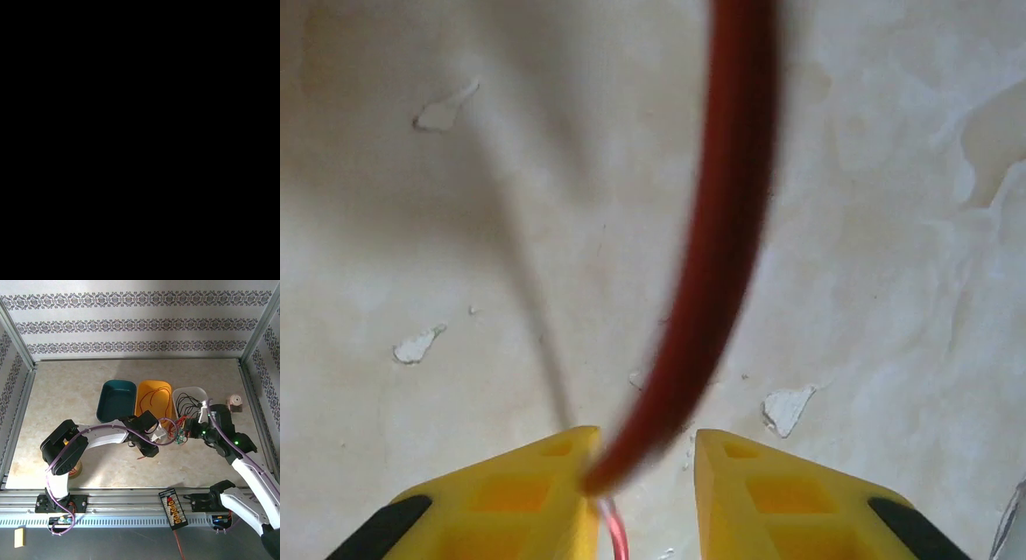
Please report the distance between the lens and the point at [845, 263]. Use mm. Leave out the unit. 132
Depth estimate for the point at [491, 46], please. Use mm. Leave out the unit. 103
Please report the distance between the lens and the point at [861, 296]. Use mm. Leave out the unit. 134
Estimate how far from the lens the point at [969, 378] is. Use mm. Leave out the unit. 148
Has the point at [441, 283] got more than 60 mm of space between it and the camera? (Y/N) Y
How far away does the point at [677, 251] sit from the point where this was shot in mm? Leave out the unit. 117
What is the depth value of the point at [554, 528] in mm? Leave out the unit. 58
